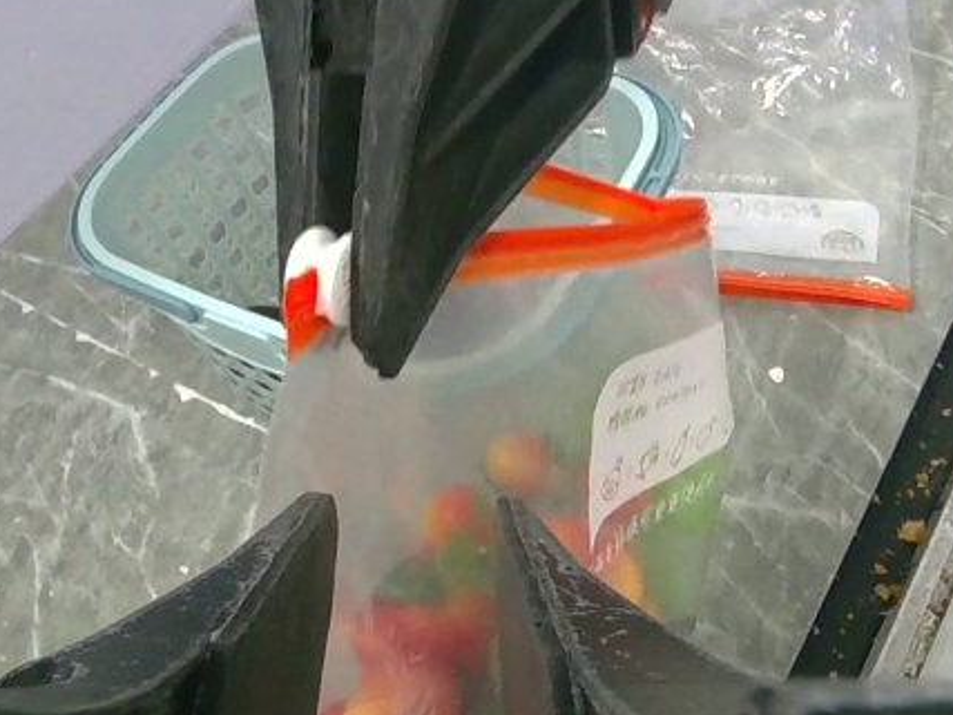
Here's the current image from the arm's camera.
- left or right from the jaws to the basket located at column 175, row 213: left
